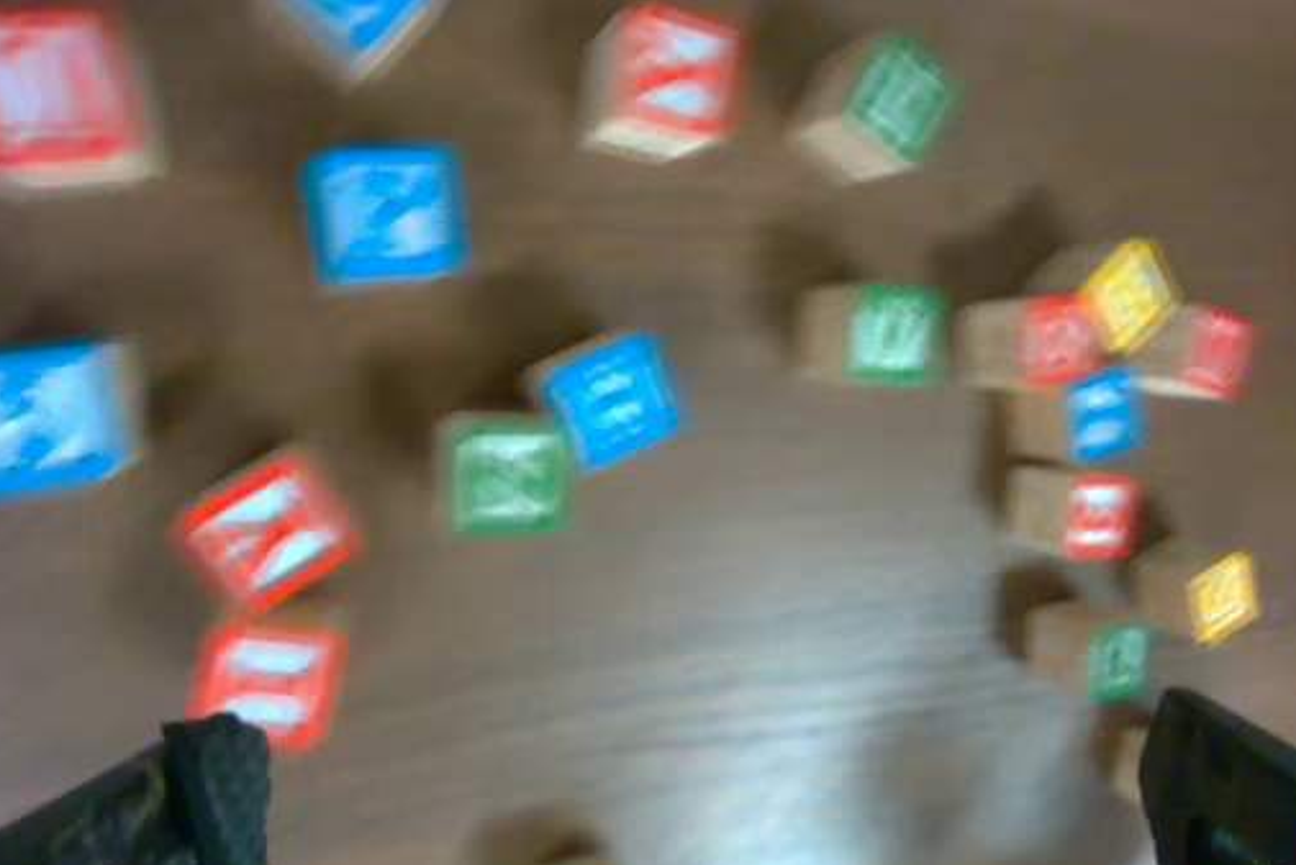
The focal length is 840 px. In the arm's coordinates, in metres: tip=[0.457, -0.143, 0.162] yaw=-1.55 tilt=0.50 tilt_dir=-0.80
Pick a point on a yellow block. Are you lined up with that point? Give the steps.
Yellow block: pixel (1222, 589)
Spot straight below the gripper: (482, 524)
Offset right in the picture ≈ 0.301 m
Offset up in the picture ≈ -0.049 m
Picture right, in the arm's axes = (cos(yaw), sin(yaw)) = (cos(-1.55), sin(-1.55)) = (0.021, -1.000)
Picture up, in the arm's axes = (-sin(yaw), cos(yaw)) = (1.000, 0.021)
Move = offset right · picture right + offset up · picture up = 0.301 · (0.021, -1.000) + (-0.049) · (1.000, 0.021) = (-0.043, -0.302) m
New position = tip + move = (0.457, -0.143) + (-0.043, -0.302) = (0.414, -0.445) m
Length of the move = √((-0.043)² + (-0.302)²) = 0.305 m
Lined up (within 0.02 m)? 0.305 ≥ 0.02, so no
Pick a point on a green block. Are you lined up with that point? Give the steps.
Green block: pixel (909, 96)
Spot straight below the gripper: (482, 524)
Offset right in the picture ≈ 0.131 m
Offset up in the picture ≈ 0.124 m
Picture right, in the arm's axes = (cos(yaw), sin(yaw)) = (cos(-1.55), sin(-1.55)) = (0.021, -1.000)
Picture up, in the arm's axes = (-sin(yaw), cos(yaw)) = (1.000, 0.021)
Move = offset right · picture right + offset up · picture up = 0.131 · (0.021, -1.000) + 0.124 · (1.000, 0.021) = (0.127, -0.128) m
New position = tip + move = (0.457, -0.143) + (0.127, -0.128) = (0.584, -0.271) m
Length of the move = √(0.127² + (-0.128)²) = 0.180 m
Lined up (within 0.02 m)? 0.180 ≥ 0.02, so no
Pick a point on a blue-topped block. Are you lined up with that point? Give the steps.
Blue-topped block: pixel (29, 409)
Spot straight below the gripper: (482, 524)
Offset right in the picture ≈ -0.098 m
Offset up in the picture ≈ 0.033 m
Picture right, in the arm's axes = (cos(yaw), sin(yaw)) = (cos(-1.55), sin(-1.55)) = (0.021, -1.000)
Picture up, in the arm's axes = (-sin(yaw), cos(yaw)) = (1.000, 0.021)
Move = offset right · picture right + offset up · picture up = -0.098 · (0.021, -1.000) + 0.033 · (1.000, 0.021) = (0.031, 0.099) m
New position = tip + move = (0.457, -0.143) + (0.031, 0.099) = (0.488, -0.044) m
Length of the move = √(0.031² + 0.099²) = 0.104 m
Lined up (within 0.02 m)? 0.104 ≥ 0.02, so no
